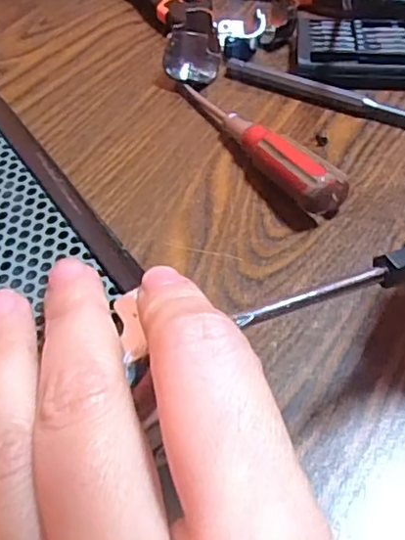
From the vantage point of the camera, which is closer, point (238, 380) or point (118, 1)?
point (238, 380)

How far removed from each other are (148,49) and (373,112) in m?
0.158

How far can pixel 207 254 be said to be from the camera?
0.283m

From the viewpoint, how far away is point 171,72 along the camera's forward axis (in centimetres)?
36.8

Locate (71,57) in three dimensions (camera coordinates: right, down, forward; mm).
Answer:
(-88, -143, 399)

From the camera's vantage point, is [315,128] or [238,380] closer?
[238,380]

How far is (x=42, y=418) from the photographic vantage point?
0.106m

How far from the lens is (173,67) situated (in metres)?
0.371

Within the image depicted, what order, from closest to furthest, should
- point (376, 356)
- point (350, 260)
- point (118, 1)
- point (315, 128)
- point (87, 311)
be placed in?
point (87, 311), point (376, 356), point (350, 260), point (315, 128), point (118, 1)

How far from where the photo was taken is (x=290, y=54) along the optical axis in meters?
0.397

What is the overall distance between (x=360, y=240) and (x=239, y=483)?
21.3cm

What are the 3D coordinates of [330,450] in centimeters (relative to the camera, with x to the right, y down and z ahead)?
(4.5, 6.3, 22.3)

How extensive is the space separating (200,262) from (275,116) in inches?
4.77

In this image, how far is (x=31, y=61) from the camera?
1.296 feet

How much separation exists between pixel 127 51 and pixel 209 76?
68 millimetres

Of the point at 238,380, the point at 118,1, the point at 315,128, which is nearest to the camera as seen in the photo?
the point at 238,380

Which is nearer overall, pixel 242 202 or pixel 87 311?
pixel 87 311

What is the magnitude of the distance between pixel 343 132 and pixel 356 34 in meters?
0.091

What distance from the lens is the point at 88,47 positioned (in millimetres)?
407

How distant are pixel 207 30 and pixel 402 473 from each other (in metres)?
0.291

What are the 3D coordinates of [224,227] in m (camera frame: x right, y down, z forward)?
(0.011, -0.021, 0.294)

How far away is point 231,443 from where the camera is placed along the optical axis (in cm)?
9.2

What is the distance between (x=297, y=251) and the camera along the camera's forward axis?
282 mm
